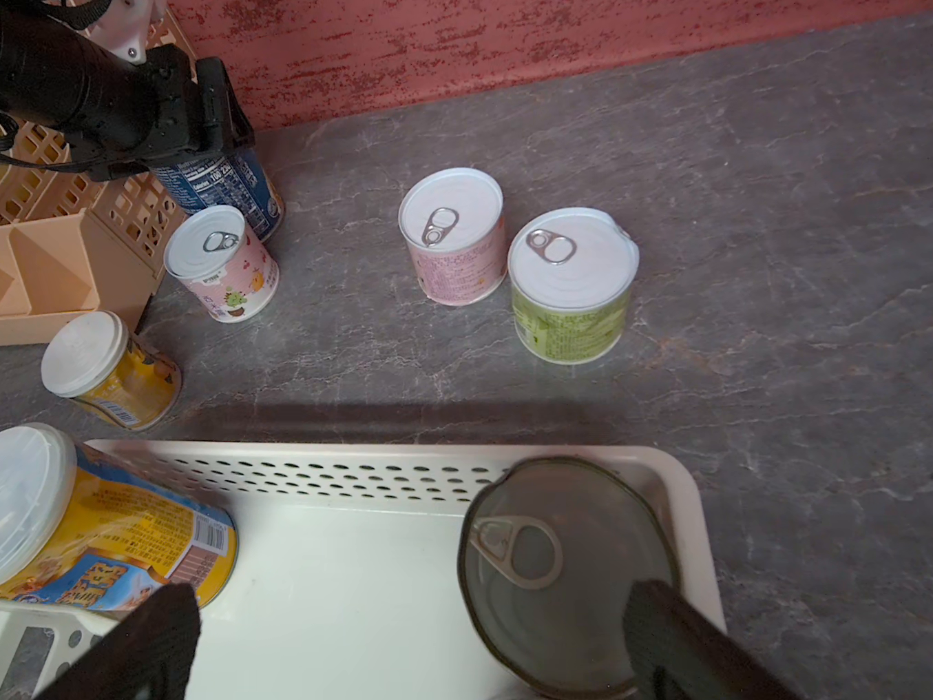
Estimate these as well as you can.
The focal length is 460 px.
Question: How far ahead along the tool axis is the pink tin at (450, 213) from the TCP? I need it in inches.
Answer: 11 inches.

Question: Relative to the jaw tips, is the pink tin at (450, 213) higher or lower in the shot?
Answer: Higher.

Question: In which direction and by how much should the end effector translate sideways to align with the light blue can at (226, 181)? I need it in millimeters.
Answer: 158 millimeters left.

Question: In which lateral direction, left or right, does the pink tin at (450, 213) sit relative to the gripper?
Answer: Right.

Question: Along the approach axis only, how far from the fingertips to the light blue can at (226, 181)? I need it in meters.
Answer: 0.36 meters.

